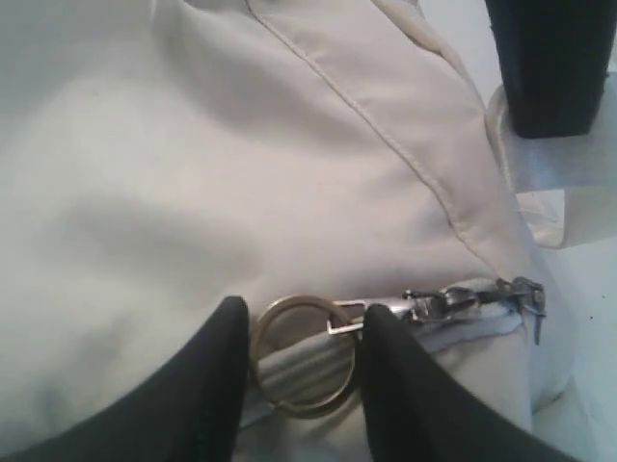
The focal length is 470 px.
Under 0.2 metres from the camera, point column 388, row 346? yes
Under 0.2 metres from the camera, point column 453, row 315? yes
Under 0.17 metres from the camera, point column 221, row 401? yes
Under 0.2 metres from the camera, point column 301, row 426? yes
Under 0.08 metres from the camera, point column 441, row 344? no
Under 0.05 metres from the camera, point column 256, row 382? no
